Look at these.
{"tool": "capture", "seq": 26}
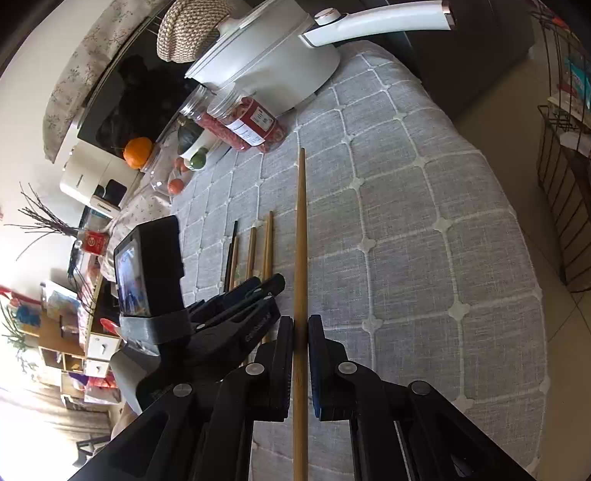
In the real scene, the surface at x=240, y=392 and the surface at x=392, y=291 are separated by 15 centimeters, point to point.
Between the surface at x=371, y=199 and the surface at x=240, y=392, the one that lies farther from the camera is the surface at x=371, y=199.
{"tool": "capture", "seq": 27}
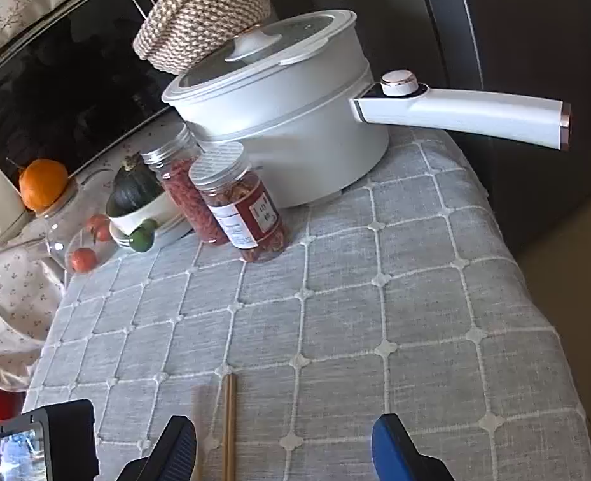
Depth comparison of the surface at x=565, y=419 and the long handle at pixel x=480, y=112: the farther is the long handle at pixel x=480, y=112.
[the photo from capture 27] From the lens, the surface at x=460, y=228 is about 34 centimeters away.
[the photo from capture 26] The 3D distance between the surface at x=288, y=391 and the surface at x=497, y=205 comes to 20 centimeters.
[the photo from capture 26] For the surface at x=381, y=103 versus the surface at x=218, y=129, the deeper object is the surface at x=218, y=129.
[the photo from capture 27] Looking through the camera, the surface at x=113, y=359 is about 39 centimeters away.
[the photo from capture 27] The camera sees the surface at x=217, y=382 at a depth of 32 centimeters.
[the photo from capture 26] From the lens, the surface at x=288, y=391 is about 7 centimeters away.
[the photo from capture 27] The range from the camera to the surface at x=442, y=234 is 35 centimeters.
